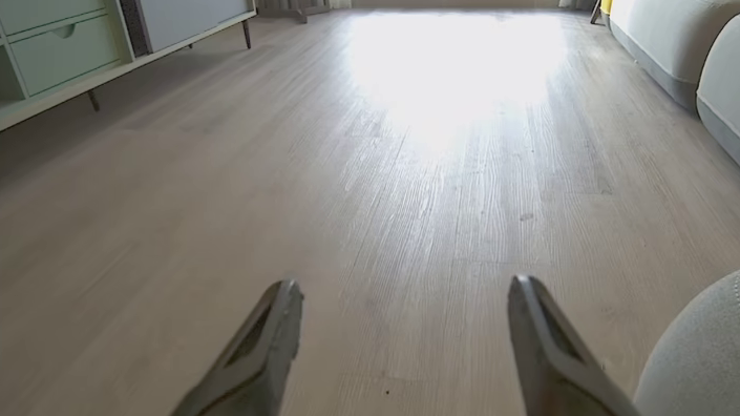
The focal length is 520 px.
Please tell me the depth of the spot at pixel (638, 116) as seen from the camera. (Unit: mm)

1508

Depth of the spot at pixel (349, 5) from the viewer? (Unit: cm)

347.8

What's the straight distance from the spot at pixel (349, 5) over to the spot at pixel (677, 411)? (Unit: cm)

348.4

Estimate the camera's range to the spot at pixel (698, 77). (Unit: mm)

1396

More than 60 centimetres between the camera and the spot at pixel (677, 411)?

No.

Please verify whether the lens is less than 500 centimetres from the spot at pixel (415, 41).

Yes.

